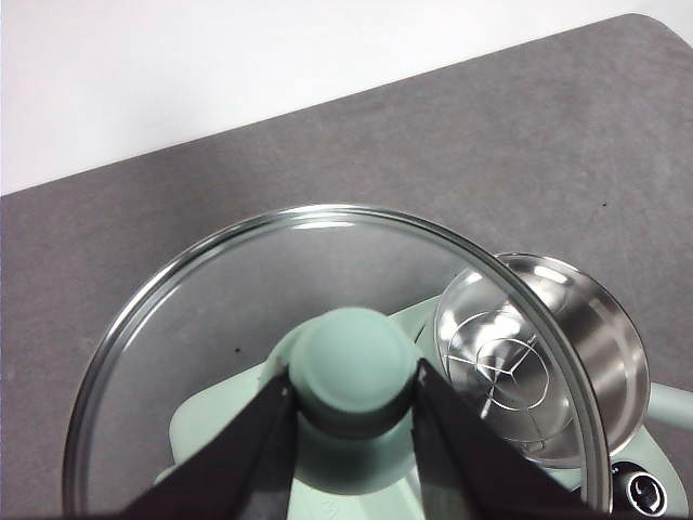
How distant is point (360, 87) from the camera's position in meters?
0.654

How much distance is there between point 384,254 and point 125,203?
0.944 feet

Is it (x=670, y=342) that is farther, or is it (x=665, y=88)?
(x=665, y=88)

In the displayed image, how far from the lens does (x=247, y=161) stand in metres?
0.580

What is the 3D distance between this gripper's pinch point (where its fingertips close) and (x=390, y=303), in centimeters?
35.3

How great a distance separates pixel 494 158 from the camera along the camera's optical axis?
0.626m

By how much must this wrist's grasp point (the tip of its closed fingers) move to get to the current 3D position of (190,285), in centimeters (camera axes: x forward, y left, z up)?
(4.5, 5.7, 2.1)

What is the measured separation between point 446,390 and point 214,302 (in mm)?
361

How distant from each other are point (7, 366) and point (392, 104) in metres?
0.516

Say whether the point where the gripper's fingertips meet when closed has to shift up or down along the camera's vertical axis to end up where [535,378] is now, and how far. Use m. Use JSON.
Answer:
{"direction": "down", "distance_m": 0.058}

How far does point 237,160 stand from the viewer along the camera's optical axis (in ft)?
1.898

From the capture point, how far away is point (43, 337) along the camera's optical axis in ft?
1.488

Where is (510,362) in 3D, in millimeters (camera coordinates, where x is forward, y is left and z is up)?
(380, -120, -79)

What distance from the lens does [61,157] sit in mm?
518

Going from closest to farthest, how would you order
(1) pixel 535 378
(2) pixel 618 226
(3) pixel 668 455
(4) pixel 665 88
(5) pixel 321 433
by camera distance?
(5) pixel 321 433
(1) pixel 535 378
(3) pixel 668 455
(2) pixel 618 226
(4) pixel 665 88

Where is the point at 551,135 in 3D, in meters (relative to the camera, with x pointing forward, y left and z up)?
(0.658, -0.262, 0.166)

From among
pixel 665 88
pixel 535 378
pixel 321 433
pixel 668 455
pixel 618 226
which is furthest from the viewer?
pixel 665 88

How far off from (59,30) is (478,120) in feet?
1.570

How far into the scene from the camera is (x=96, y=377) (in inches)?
5.84

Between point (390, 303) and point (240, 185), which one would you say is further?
point (240, 185)

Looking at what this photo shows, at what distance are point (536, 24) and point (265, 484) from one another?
80.8 centimetres

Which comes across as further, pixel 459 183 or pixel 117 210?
pixel 459 183

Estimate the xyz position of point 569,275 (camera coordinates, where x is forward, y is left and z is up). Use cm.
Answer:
(39.0, -16.9, -1.2)

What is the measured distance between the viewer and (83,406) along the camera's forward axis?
0.474 ft

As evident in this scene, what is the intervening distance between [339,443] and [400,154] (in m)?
0.537

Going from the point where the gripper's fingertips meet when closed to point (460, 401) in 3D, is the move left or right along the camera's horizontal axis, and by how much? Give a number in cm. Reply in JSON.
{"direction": "right", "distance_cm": 2.0}

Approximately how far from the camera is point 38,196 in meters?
0.525
